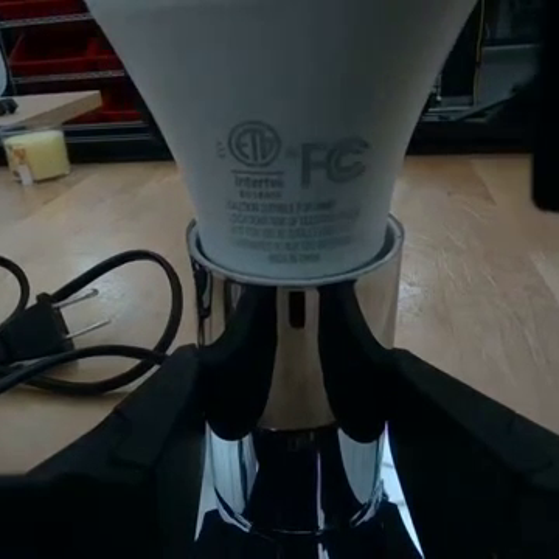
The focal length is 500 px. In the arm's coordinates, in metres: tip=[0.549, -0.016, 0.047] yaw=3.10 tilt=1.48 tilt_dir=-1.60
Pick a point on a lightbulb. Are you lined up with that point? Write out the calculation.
Lightbulb: pixel (284, 83)
Where the gripper would land, going straight down: (302, 519)
Offset right in the picture ≈ -0.003 m
Offset up in the picture ≈ -0.026 m, after correcting for the viewing angle (in raw pixels, the point is above the landing spot)
Picture right, in the arm's axes = (cos(yaw), sin(yaw)) = (cos(3.10), sin(3.10)) = (-0.999, 0.042)
Picture up, in the arm's axes = (-sin(yaw), cos(yaw)) = (-0.042, -0.999)
Move = offset right × picture right + offset up × picture up = -0.003 × (-0.999, 0.042) + (-0.026) × (-0.042, -0.999) = (0.004, 0.026) m
Target = tip + move = (0.549, -0.016) + (0.004, 0.026) = (0.553, 0.010) m
Distance to move = √(0.004² + 0.026²) = 0.026 m
Lined up (within 0.02 m)? 0.026 ≥ 0.02, so no
